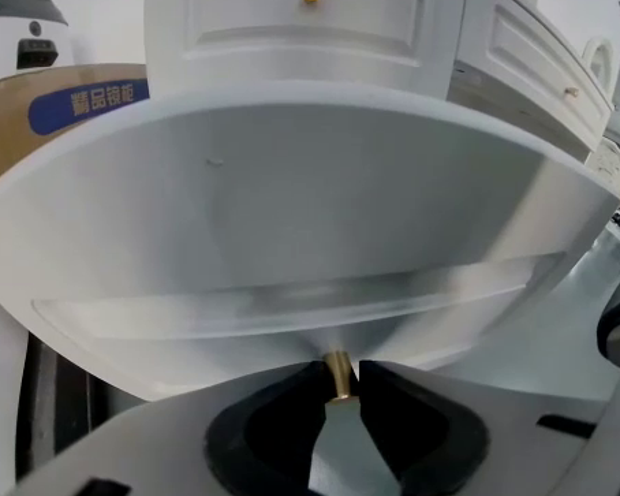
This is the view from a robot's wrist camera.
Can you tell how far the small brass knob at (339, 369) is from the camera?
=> It's roughly 94 mm from the lens.
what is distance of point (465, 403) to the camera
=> It's 43 mm away.
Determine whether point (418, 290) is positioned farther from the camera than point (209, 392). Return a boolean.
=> True
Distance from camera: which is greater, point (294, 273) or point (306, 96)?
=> The farther one is point (294, 273).
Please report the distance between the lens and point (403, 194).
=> Roughly 58 mm from the viewpoint.
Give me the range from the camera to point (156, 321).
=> Estimated at 80 mm.
